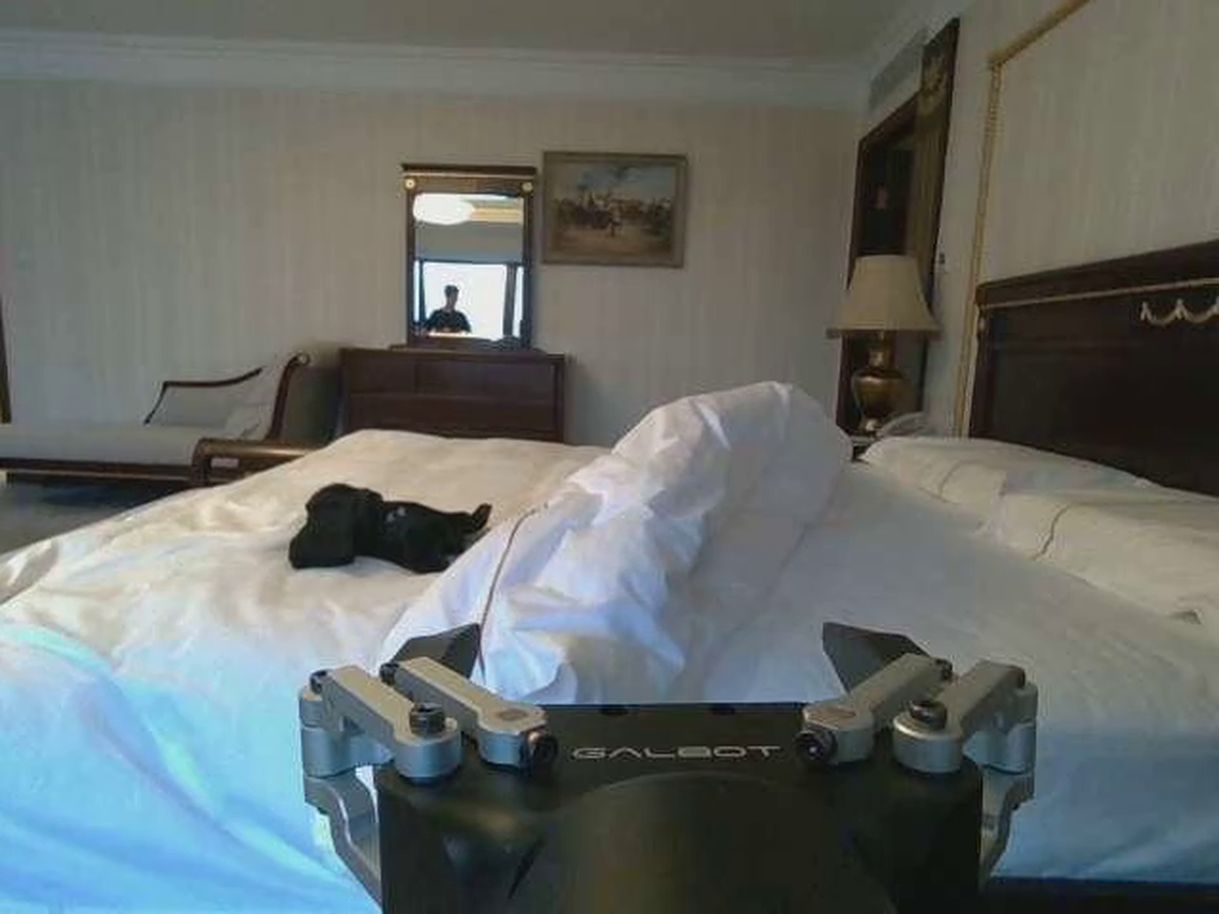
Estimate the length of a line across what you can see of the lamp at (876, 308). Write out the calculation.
Physical size ≈ 56.6 cm
Opposite edges: (860, 257), (902, 391)
Size in the image = √((902 − 860)² + (391 − 257)²) = 140 px
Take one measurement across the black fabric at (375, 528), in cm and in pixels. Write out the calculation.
Physical size ≈ 25.8 cm
Opposite edges: (306, 526), (477, 531)
Size in the image = √((477 − 306)² + (531 − 526)²) = 171 px
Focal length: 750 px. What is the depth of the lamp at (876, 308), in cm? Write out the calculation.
Distance from the camera = focal length × physical size ÷ size in the image = 750 × 56.6 ÷ 140 = 303.2 cm
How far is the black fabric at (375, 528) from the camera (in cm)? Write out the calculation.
Distance from the camera = focal length × physical size ÷ size in the image = 750 × 25.8 ÷ 171 = 113.2 cm
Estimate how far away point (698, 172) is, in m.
4.182
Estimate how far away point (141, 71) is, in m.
4.097
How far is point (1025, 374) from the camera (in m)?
2.306
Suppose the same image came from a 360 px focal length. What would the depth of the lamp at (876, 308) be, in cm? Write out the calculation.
Distance from the camera = focal length × physical size ÷ size in the image = 360 × 56.6 ÷ 140 = 145.5 cm
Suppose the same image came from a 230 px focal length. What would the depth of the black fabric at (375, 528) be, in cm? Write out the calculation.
Distance from the camera = focal length × physical size ÷ size in the image = 230 × 25.8 ÷ 171 = 34.7 cm
